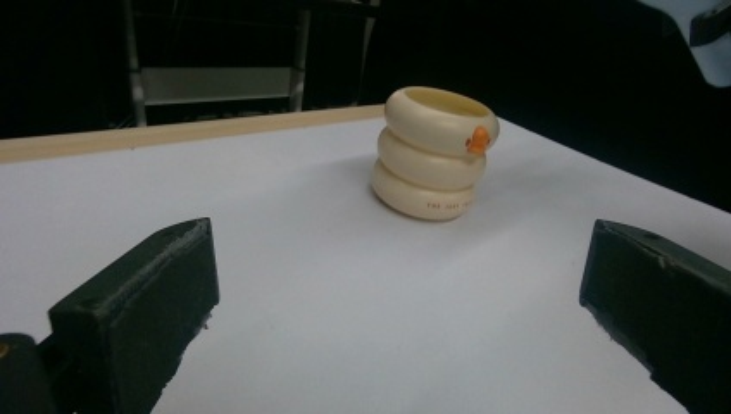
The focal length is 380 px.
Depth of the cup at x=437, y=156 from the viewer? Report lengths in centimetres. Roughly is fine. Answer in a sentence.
The cup at x=437, y=156 sits 31 centimetres from the camera.

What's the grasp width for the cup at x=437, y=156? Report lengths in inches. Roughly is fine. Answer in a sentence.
For the cup at x=437, y=156, the width is 4 inches.

